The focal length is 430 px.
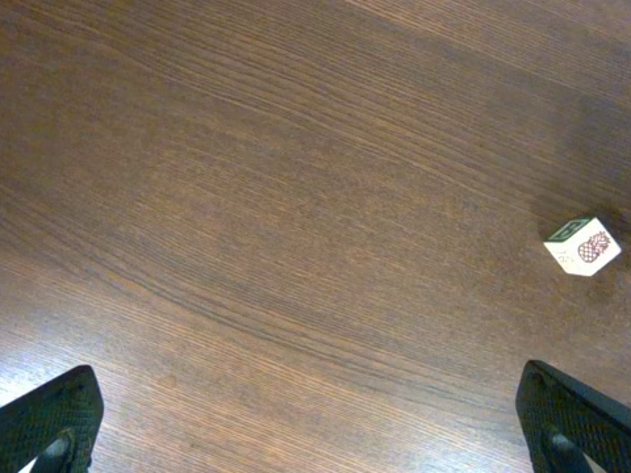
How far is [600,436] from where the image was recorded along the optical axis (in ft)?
0.23

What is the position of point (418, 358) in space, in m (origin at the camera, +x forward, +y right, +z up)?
(0.328, 0.079, -0.093)

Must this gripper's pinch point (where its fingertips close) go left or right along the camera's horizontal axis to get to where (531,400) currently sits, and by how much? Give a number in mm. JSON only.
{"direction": "right", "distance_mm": 48}

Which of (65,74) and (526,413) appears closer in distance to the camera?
(526,413)

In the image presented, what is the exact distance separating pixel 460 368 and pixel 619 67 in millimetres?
267

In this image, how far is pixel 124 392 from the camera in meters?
0.33

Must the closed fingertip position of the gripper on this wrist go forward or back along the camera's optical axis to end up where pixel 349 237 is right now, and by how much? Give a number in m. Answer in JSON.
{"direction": "forward", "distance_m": 0.234}

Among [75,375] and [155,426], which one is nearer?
[75,375]

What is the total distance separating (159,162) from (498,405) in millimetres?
322

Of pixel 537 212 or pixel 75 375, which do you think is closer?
pixel 75 375

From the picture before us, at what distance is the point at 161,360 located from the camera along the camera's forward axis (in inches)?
12.87

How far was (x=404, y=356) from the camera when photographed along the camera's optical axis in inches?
12.90

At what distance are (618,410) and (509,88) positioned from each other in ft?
1.03

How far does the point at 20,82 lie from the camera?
331 millimetres

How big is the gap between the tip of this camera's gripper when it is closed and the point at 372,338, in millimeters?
241

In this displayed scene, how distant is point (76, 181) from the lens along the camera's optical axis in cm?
32.9

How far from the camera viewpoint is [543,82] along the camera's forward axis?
1.092 ft

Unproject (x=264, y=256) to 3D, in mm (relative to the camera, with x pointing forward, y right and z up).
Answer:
(329, -39, -16)

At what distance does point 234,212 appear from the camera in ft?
1.08

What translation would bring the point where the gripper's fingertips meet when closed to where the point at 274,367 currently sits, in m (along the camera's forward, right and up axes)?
(0.232, -0.030, -0.067)

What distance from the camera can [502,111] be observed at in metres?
0.33

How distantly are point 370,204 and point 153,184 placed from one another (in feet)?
0.55

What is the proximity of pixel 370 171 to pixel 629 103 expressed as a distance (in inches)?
8.31

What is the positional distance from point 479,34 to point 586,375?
27.8 centimetres

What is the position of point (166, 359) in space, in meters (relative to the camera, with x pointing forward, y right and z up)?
(0.327, -0.115, -0.095)
